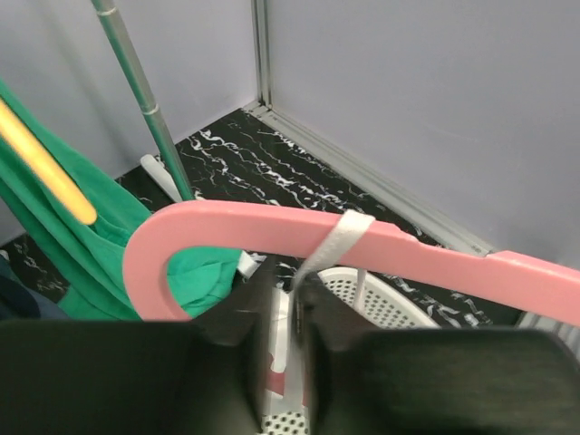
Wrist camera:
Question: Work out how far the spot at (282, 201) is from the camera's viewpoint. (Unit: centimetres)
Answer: 70.3

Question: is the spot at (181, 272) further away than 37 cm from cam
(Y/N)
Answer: Y

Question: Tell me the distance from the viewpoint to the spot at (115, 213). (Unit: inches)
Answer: 15.9

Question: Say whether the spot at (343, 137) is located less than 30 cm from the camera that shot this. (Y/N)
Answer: N

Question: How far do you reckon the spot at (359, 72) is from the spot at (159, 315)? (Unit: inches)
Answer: 25.6

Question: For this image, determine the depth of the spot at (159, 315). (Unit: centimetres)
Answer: 13.7

